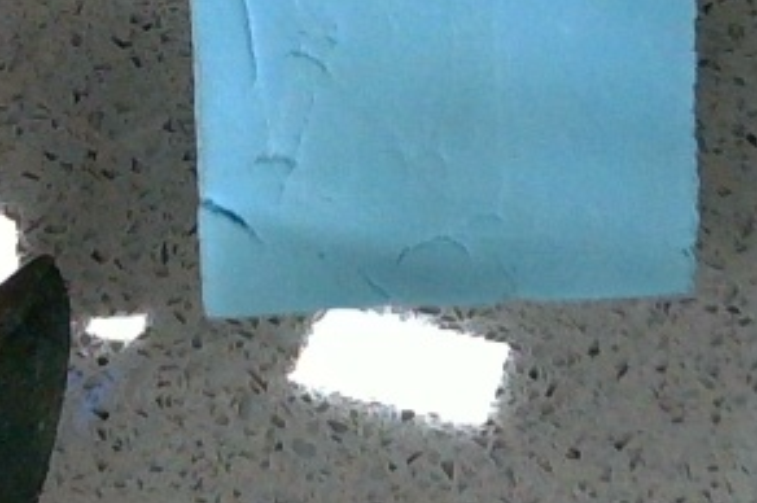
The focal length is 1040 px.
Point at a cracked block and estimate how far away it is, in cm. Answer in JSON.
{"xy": [447, 92], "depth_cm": 12.3}
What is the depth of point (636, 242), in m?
0.128
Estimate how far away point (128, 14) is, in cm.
17.7
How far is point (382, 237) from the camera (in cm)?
12.3
